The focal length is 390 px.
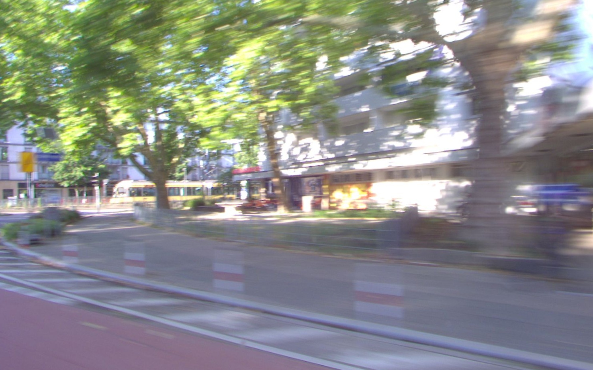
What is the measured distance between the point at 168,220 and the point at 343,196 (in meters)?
15.4

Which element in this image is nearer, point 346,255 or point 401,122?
point 346,255

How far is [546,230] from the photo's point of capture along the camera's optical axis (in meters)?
5.45

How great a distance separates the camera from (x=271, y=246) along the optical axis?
421 inches

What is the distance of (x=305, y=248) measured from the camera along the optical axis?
10304 millimetres

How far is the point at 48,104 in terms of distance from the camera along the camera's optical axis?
24353 millimetres

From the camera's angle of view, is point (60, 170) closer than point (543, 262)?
No

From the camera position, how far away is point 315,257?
9049 mm

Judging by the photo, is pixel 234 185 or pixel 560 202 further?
pixel 234 185

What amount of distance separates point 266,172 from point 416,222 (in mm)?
20836

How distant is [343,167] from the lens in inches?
1042

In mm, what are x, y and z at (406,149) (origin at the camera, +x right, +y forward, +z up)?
(6862, 24597, 2096)

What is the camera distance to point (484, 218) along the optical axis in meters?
7.26

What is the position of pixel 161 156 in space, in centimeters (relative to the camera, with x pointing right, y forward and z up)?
(-981, 2895, 196)

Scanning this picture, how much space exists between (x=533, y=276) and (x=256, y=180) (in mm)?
39499

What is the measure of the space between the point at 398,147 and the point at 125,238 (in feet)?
55.7

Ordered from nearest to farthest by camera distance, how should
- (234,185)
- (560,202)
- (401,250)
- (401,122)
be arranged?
(560,202), (401,250), (401,122), (234,185)

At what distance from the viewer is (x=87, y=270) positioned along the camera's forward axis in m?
8.41

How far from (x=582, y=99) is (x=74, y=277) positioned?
11223 millimetres

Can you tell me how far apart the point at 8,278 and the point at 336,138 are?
23817mm

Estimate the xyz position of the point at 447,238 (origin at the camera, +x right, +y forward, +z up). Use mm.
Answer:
(3404, 8772, -1155)

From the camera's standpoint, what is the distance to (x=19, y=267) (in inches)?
350

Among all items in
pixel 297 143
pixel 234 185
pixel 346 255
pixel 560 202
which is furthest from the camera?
pixel 234 185
